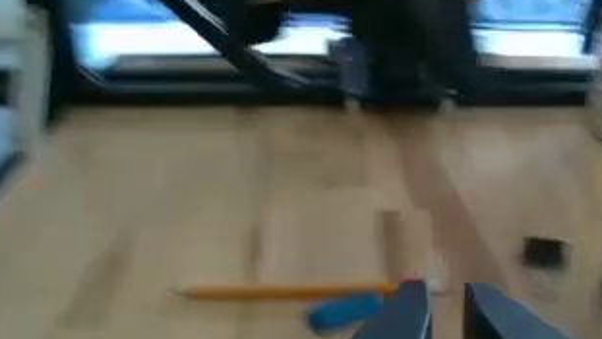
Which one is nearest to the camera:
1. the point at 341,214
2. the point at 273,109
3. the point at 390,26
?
the point at 390,26

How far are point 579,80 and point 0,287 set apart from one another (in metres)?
0.64

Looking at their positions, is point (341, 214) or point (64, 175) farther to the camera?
point (64, 175)

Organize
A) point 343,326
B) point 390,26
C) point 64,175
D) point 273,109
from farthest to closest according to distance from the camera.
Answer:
point 273,109 > point 64,175 > point 343,326 > point 390,26

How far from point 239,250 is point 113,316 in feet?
0.33

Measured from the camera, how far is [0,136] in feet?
2.14

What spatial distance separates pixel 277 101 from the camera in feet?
2.33

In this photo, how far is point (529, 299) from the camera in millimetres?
411

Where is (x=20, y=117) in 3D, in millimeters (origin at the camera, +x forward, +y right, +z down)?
(638, -259, -48)

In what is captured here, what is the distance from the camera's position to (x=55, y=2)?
66.4 cm

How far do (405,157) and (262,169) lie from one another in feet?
0.44

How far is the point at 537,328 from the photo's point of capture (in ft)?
0.26

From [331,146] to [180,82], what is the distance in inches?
8.28

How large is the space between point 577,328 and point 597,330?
0.49 inches

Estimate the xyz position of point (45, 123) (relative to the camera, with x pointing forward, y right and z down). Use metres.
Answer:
(0.662, -0.246, -0.044)

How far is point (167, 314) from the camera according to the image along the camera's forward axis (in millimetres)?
417

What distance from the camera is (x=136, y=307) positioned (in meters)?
0.43

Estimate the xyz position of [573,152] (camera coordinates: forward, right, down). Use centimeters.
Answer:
(60.0, 27.3, -1.8)

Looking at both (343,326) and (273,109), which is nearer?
(343,326)

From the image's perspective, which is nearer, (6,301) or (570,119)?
(6,301)

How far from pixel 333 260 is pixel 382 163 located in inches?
6.13

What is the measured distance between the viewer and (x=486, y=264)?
1.471 feet

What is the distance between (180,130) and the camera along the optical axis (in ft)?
2.15
